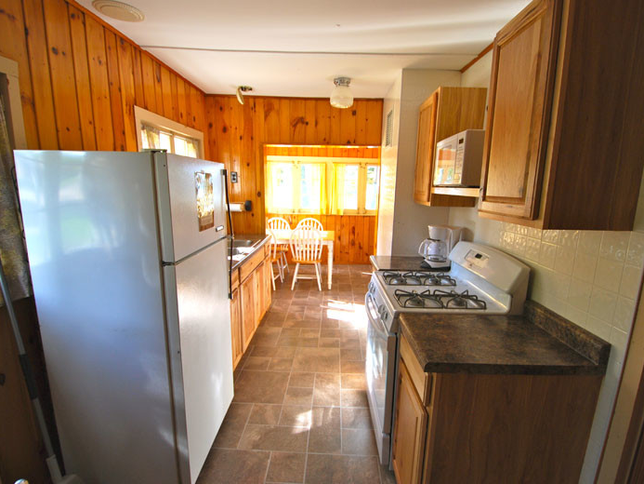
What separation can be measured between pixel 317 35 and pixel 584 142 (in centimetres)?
180

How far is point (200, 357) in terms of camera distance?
4.98ft

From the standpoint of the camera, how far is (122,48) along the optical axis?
2.12 meters

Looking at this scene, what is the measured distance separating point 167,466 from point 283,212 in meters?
4.61

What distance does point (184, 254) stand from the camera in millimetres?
1325

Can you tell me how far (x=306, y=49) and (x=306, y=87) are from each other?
1.05m

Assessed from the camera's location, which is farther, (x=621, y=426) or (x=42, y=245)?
(x=42, y=245)

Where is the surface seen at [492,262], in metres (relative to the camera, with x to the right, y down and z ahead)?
(0.94, 0.11, 1.64)

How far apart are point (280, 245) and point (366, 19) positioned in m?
3.14

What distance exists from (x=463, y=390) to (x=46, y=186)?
5.81 ft

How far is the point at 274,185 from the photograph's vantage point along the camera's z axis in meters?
5.67

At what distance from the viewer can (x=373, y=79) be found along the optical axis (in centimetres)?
296

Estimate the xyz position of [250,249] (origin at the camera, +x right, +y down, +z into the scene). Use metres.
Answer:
(-0.68, 0.08, 2.87)

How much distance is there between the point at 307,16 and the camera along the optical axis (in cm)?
181

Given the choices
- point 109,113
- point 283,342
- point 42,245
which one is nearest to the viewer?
point 42,245

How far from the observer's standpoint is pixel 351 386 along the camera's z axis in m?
2.26

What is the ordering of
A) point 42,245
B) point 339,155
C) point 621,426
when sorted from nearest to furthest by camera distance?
point 621,426
point 42,245
point 339,155

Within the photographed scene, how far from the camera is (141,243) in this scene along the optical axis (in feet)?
3.98

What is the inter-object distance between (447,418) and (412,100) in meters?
2.45

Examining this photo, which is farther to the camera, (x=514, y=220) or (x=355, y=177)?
(x=355, y=177)

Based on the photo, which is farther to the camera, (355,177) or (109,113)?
(355,177)

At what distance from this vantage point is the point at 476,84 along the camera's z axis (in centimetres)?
230

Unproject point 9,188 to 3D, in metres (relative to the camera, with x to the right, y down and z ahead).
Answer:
(-1.33, -0.23, 1.30)
